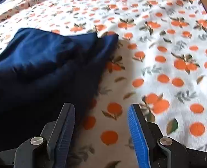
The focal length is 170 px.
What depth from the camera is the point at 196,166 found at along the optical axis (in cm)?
6.8

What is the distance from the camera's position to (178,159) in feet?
0.223

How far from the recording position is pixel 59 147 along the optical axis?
0.079 m

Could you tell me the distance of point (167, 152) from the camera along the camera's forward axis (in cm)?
7.4

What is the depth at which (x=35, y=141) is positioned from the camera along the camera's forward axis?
78 mm

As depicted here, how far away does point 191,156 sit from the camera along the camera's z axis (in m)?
0.074
